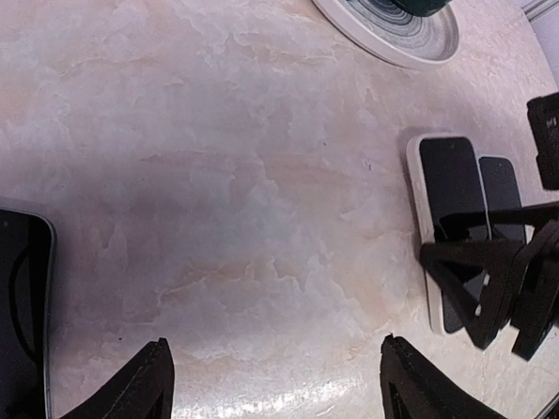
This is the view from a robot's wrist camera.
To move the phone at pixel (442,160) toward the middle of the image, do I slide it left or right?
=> left
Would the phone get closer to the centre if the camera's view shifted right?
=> yes
